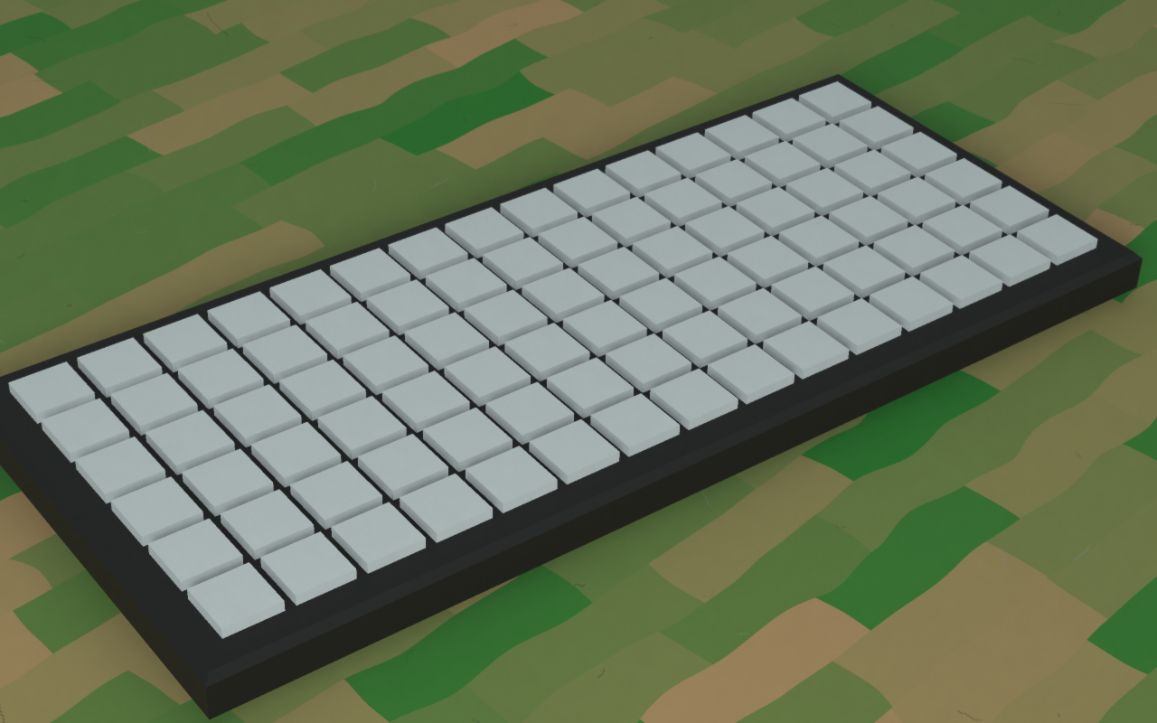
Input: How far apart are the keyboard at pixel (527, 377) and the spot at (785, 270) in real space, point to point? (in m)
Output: Looks like 0.087 m.
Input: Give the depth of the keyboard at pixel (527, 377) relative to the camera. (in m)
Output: Maybe 0.567 m.
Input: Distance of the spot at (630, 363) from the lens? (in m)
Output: Depth: 0.572 m.
